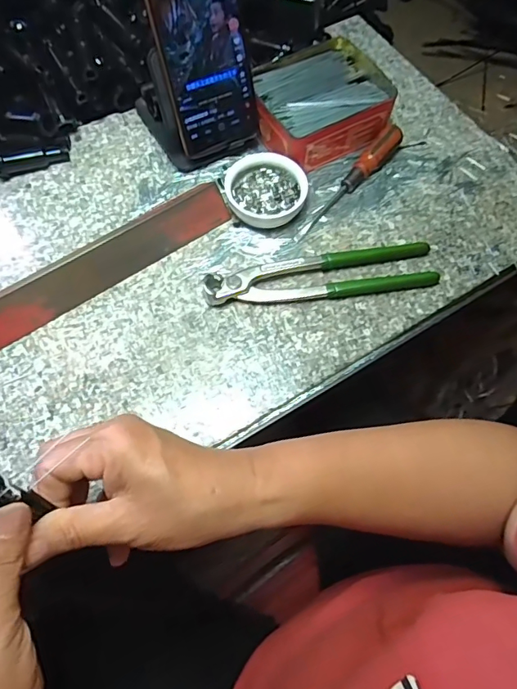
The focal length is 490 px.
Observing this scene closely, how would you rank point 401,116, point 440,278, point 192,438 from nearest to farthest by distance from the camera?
point 192,438 < point 440,278 < point 401,116

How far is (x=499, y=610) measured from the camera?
0.840 ft

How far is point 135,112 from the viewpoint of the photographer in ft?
1.667

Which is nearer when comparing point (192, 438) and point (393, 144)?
point (192, 438)

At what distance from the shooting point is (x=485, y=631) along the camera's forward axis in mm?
253

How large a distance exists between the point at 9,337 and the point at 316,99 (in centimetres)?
35.3

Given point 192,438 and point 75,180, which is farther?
point 75,180

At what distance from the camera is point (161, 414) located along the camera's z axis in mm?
374

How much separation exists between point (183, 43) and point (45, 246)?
0.209m

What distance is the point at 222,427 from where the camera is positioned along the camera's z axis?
1.220ft

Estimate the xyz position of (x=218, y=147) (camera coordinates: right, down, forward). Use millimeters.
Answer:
(-38, -188, 465)

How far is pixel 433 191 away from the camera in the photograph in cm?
47.3

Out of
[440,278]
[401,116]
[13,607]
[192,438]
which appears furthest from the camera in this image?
[401,116]

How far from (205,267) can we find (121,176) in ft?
0.442

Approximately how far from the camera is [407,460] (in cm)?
28.3

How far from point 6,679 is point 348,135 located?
0.470m

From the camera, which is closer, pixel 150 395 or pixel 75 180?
pixel 150 395

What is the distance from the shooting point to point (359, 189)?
46.8 centimetres

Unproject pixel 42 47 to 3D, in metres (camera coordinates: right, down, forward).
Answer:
(-0.208, -0.286, 0.469)

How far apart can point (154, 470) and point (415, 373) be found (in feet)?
2.534

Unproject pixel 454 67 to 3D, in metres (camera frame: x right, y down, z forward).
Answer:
(0.233, -0.329, 0.577)

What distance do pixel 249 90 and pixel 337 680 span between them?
467mm

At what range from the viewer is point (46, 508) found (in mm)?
247
